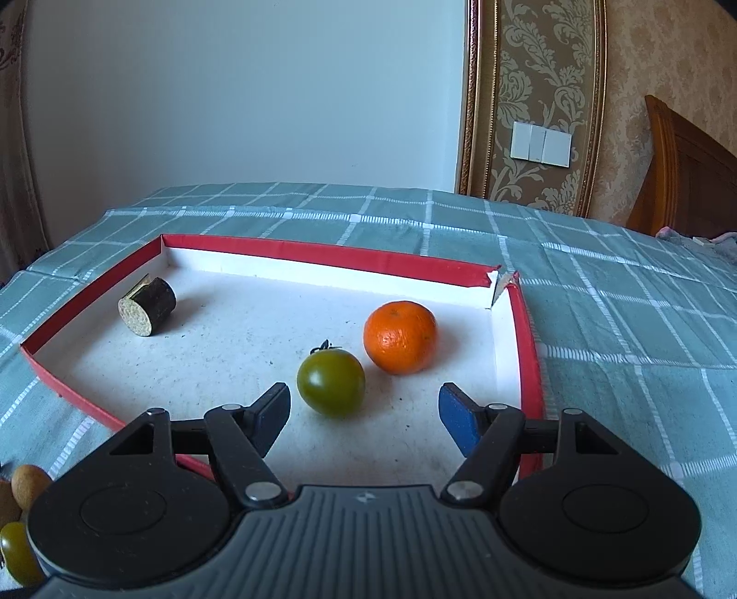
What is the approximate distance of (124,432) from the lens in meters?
0.069

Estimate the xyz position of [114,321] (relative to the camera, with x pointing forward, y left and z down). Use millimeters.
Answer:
(232, 210, 12)

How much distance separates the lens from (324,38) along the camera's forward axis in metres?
0.601

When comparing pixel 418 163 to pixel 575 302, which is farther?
pixel 418 163

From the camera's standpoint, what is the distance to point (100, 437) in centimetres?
14.7

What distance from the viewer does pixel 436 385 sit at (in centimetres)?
19.7

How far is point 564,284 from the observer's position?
1.014 ft

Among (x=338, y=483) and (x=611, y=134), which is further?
(x=611, y=134)

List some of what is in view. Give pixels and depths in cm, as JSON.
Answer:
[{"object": "red tray", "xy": [525, 332], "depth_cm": 19.0}, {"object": "orange mandarin", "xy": [400, 337], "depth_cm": 18.6}, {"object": "green tomato", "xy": [330, 381], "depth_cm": 16.3}]

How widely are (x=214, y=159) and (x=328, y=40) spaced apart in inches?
15.62

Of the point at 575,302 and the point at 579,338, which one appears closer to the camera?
the point at 579,338

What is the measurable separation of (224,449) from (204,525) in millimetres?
26

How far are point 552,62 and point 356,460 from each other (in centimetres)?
89.7

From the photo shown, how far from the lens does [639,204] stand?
31.26 inches

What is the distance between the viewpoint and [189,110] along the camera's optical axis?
26.06 inches

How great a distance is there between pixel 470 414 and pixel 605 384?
0.166 meters

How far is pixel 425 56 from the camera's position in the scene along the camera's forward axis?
636mm

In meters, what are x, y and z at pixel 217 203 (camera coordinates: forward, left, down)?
(0.499, 0.236, -0.164)
